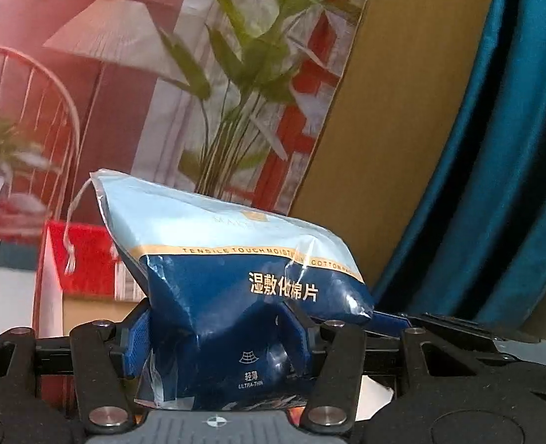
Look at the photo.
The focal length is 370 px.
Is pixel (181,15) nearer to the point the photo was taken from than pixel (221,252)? No
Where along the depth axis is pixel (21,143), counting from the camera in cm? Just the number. 53.5
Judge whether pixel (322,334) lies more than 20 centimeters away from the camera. No
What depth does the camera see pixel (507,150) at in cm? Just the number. 57.6
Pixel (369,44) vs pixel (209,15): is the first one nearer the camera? No
